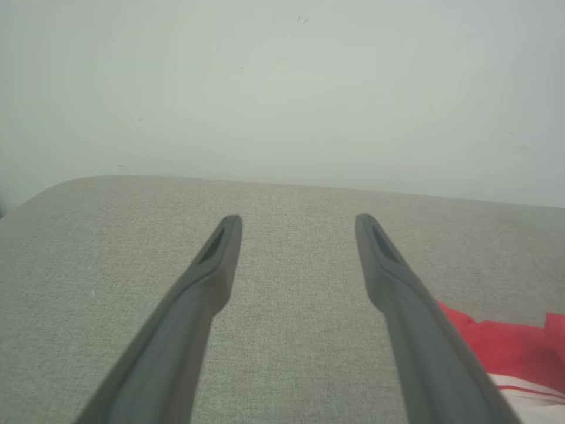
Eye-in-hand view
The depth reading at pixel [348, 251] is 34.5 cm.
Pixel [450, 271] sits 32.4 cm from the camera.
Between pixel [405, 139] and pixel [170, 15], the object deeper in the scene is pixel [405, 139].
